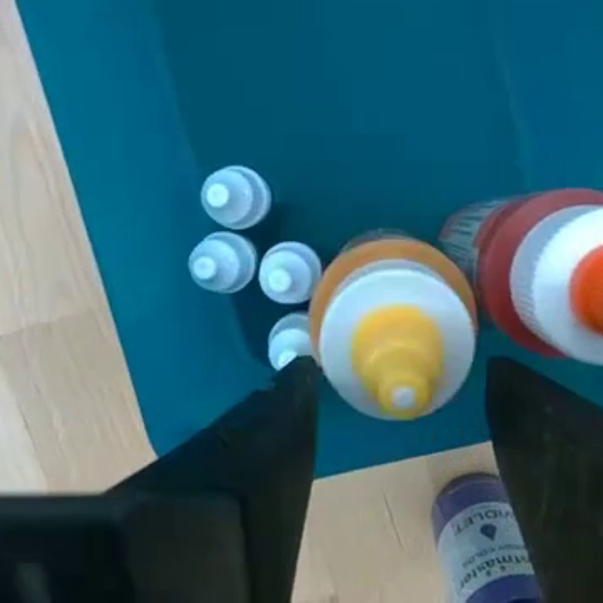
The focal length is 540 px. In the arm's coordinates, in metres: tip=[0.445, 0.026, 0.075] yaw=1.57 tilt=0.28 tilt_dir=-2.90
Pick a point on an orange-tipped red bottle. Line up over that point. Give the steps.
Orange-tipped red bottle: pixel (587, 288)
Going straight down, the gripper lands at: (404, 395)
Offset right in the picture ≈ 0.027 m
Offset up in the picture ≈ 0.023 m
Picture right, in the arm's axes = (cos(yaw), sin(yaw)) = (cos(1.57), sin(1.57)) = (0.001, 1.000)
Picture up, in the arm's axes = (-sin(yaw), cos(yaw)) = (-1.000, 0.001)
Move = offset right · picture right + offset up · picture up = 0.027 · (0.001, 1.000) + 0.023 · (-1.000, 0.001) = (-0.023, 0.027) m
Target = tip + move = (0.445, 0.026) + (-0.023, 0.027) = (0.422, 0.053) m
Length of the move = √((-0.023)² + 0.027²) = 0.035 m
Lined up before moving (within 0.02 m)? 0.035 ≥ 0.02, so no
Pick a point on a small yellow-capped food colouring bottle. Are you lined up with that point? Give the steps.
Small yellow-capped food colouring bottle: pixel (392, 342)
Going straight down, the gripper lands at: (404, 395)
Offset right in the picture ≈ -0.002 m
Offset up in the picture ≈ 0.015 m
Picture right, in the arm's axes = (cos(yaw), sin(yaw)) = (cos(1.57), sin(1.57)) = (0.001, 1.000)
Picture up, in the arm's axes = (-sin(yaw), cos(yaw)) = (-1.000, 0.001)
Move = offset right · picture right + offset up · picture up = -0.002 · (0.001, 1.000) + 0.015 · (-1.000, 0.001) = (-0.015, -0.002) m
Target = tip + move = (0.445, 0.026) + (-0.015, -0.002) = (0.430, 0.024) m
Length of the move = √((-0.015)² + (-0.002)²) = 0.015 m
Lined up (within 0.02 m)? 0.015 < 0.02, so yes
